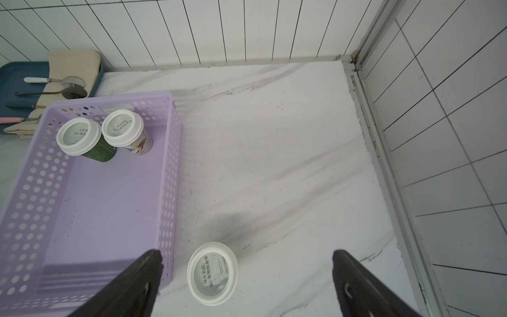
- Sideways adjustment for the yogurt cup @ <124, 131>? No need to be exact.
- That's 23 cm to the left.
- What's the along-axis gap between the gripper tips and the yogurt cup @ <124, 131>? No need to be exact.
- The yogurt cup @ <124, 131> is 26 cm ahead.
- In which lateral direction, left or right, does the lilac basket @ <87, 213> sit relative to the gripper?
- Left.
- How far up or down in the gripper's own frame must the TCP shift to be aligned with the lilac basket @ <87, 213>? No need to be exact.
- The gripper should go 16 cm down.
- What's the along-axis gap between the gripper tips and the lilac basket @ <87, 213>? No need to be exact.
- Approximately 20 cm.
